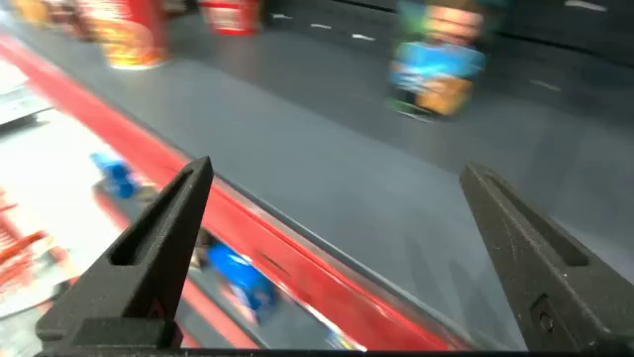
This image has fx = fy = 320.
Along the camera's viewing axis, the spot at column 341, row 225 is twenty-four centimetres out.
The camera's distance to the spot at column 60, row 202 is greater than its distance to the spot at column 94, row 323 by one hundred twenty-eight centimetres.
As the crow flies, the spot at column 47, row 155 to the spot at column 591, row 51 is one hundred ninety-four centimetres.
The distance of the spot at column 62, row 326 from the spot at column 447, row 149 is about twenty-nine centimetres.
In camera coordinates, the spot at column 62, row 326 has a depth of six centimetres.
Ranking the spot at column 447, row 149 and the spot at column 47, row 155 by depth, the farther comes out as the spot at column 47, row 155.
